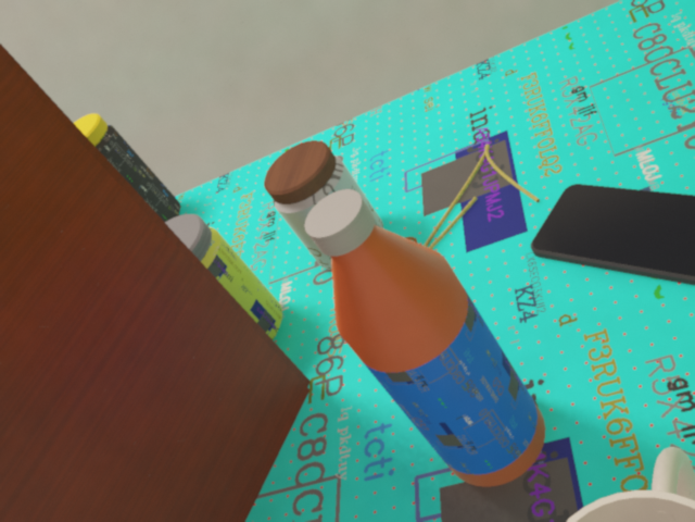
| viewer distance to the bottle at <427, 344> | 0.372 m. |
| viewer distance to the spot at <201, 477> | 0.499 m. |
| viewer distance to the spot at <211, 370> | 0.506 m. |
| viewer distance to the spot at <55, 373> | 0.419 m. |
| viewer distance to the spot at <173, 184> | 1.092 m. |
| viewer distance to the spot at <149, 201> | 0.828 m. |
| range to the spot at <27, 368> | 0.406 m. |
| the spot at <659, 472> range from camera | 0.334 m. |
